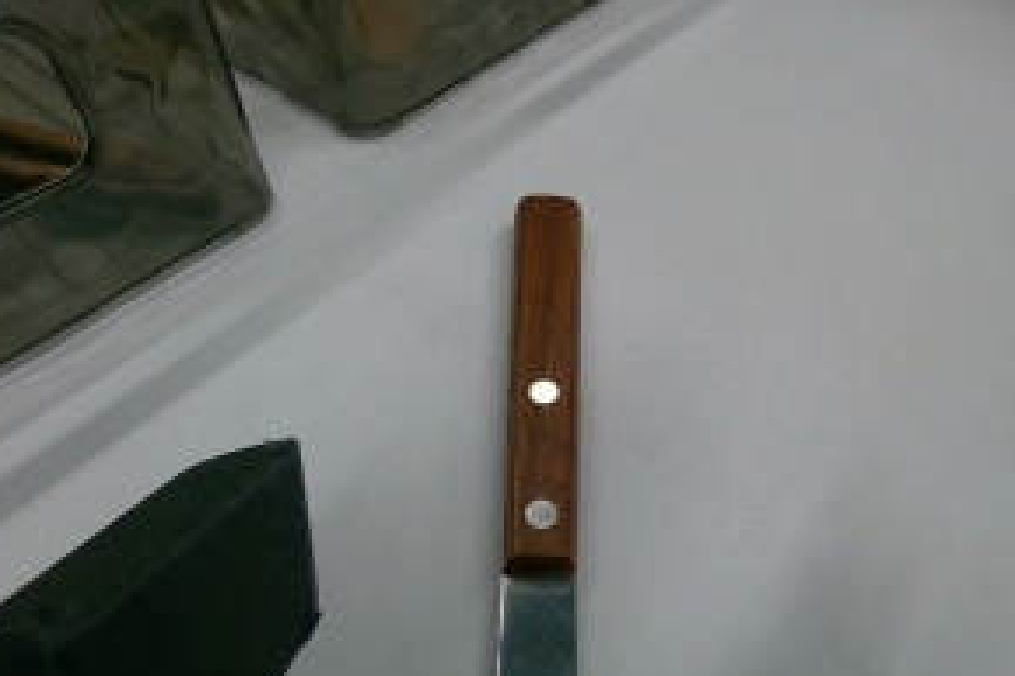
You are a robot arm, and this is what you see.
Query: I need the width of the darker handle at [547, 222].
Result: Approx. 0.5 in
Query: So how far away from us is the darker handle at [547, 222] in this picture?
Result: Approx. 7.2 in
